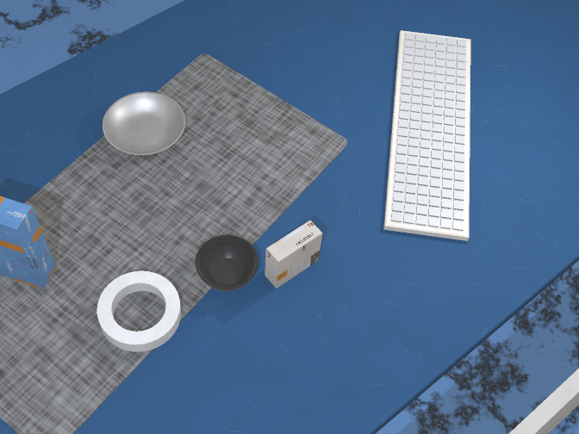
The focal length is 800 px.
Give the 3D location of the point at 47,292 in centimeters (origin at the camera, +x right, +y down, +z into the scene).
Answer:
(-35.0, 10.9, 115.5)

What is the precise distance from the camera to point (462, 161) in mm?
1307

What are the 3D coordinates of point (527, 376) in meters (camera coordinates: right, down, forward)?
(0.555, 0.372, 1.874)

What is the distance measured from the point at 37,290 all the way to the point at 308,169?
0.460 m

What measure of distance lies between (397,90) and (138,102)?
44.4 centimetres

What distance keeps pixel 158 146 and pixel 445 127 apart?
47.8 cm

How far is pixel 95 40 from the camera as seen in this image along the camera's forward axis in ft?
7.892

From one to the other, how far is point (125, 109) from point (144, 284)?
1.116ft

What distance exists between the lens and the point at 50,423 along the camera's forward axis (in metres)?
1.050

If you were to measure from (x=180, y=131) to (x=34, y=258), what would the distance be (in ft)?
1.099

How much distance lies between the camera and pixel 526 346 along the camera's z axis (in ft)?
6.289

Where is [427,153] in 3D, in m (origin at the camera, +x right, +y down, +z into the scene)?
(0.226, -0.104, 1.313)

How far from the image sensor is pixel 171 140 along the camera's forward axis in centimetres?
130.5

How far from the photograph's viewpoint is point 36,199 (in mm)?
1243

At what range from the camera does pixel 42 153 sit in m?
1.296

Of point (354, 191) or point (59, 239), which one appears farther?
point (354, 191)

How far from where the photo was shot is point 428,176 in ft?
4.233

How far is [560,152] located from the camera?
1.349 meters

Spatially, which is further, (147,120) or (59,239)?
(147,120)

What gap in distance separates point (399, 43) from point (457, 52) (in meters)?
0.106
